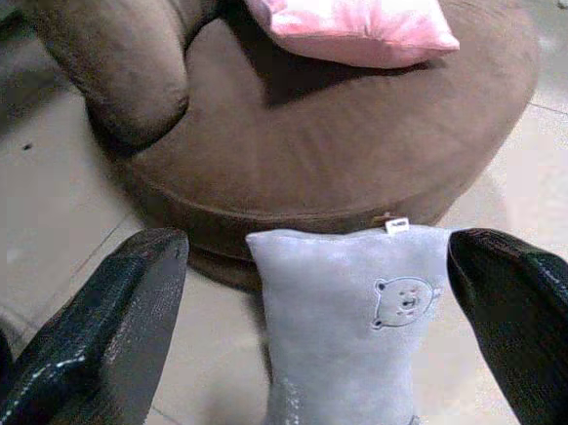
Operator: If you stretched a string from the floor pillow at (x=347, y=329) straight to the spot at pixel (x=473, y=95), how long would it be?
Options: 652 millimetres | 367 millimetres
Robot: 367 millimetres
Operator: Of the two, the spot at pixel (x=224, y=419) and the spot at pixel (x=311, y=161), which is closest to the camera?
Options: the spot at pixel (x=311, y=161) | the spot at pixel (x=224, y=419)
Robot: the spot at pixel (x=311, y=161)
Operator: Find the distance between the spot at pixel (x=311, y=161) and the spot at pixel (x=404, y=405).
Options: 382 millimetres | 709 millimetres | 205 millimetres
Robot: 382 millimetres
